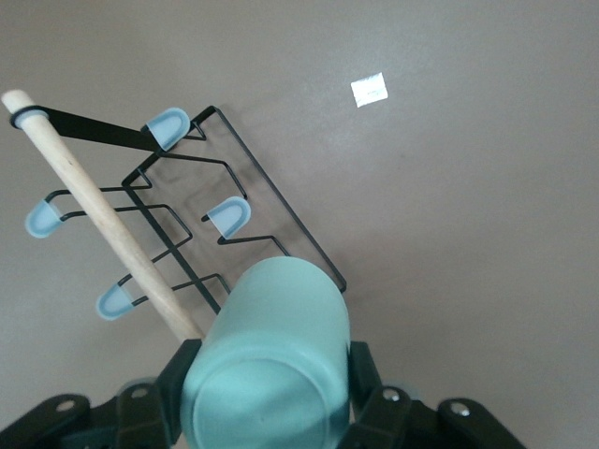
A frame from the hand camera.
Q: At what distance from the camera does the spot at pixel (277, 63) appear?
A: It's about 352 millimeters away.
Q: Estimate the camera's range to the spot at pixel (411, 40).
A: Close to 333 millimeters.
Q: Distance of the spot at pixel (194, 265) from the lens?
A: Around 389 millimeters.
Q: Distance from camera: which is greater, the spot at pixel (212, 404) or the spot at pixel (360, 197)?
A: My answer is the spot at pixel (360, 197).
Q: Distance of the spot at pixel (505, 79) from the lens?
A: About 325 millimeters from the camera.
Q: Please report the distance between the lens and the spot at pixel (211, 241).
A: Depth: 383 millimeters.
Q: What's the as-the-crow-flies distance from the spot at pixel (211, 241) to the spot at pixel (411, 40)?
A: Just about 277 millimeters.
